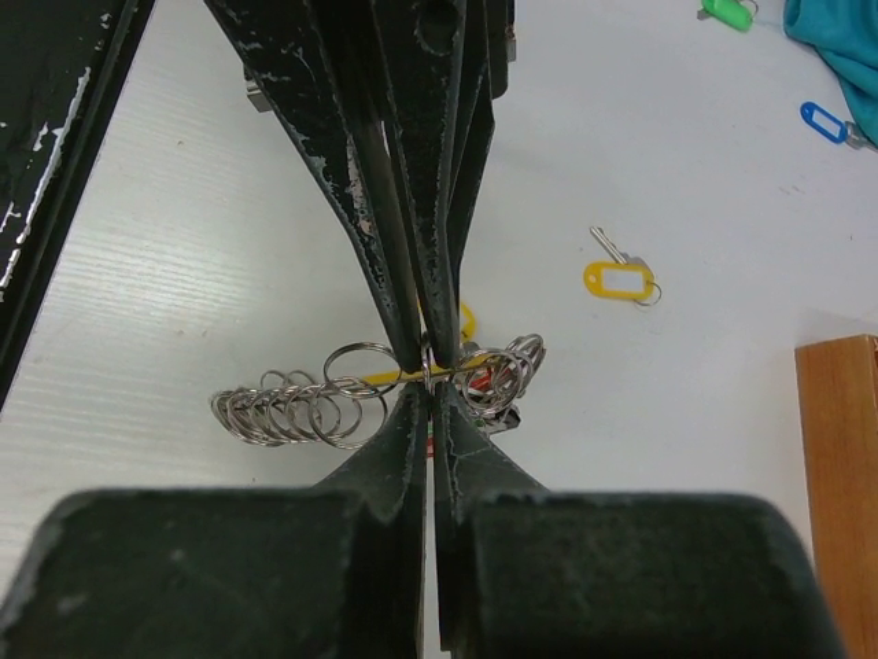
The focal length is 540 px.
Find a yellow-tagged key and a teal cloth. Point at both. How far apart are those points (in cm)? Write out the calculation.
Yellow-tagged key: at (608, 280), depth ≈ 33.1 cm
Teal cloth: at (840, 28), depth ≈ 44.6 cm
Difference in the image plane ≈ 32.2 cm
Depth difference = 44.6 − 33.1 = 11.5 cm
Straight-line distance = √(difference in the image plane² + depth difference²) = √(32.2² + 11.5²) = 34.2 cm
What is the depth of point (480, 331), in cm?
29.8
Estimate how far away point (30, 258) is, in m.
0.236
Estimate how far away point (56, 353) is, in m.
0.232
